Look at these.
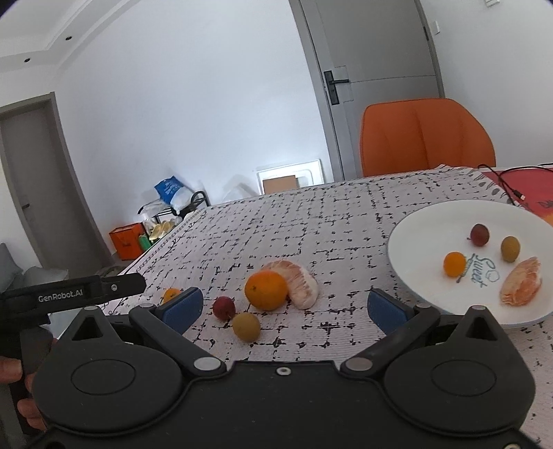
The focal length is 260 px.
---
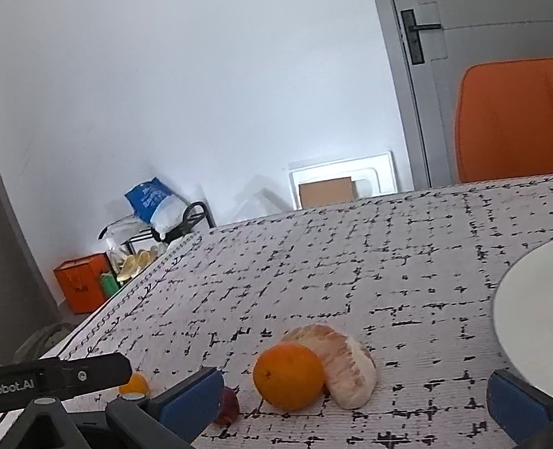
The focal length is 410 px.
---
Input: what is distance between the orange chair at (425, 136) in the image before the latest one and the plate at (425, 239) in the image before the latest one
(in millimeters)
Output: 621 millimeters
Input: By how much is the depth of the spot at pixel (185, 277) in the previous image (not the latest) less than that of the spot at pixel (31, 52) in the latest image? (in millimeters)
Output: 1720 millimeters
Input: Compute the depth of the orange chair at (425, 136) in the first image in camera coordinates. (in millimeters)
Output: 707 millimeters
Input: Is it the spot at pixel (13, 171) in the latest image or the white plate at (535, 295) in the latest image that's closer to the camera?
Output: the white plate at (535, 295) in the latest image
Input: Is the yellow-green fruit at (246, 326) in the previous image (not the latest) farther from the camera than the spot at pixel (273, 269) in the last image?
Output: no
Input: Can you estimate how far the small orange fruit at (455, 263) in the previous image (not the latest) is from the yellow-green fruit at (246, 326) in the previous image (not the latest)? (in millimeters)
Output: 203 millimeters
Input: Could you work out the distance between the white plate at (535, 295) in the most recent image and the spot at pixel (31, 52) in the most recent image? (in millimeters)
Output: 2752 millimeters
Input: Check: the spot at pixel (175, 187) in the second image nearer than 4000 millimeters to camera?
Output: yes
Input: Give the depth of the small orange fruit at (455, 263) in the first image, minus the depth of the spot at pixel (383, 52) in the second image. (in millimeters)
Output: -1338 millimeters
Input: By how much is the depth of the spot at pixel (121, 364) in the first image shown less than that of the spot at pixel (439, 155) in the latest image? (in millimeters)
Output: 1565 millimeters
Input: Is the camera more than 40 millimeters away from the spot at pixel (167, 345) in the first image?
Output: yes
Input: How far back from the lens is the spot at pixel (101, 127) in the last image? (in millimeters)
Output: 2105 millimeters
